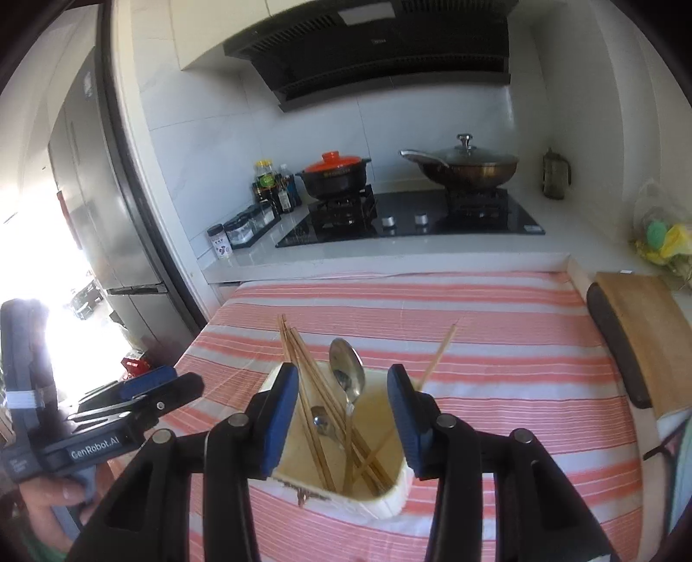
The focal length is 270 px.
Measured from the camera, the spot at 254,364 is 46 cm away.
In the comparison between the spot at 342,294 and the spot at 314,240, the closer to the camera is the spot at 342,294.
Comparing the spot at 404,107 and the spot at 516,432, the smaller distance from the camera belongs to the spot at 516,432.
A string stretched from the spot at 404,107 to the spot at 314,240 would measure 64 cm.
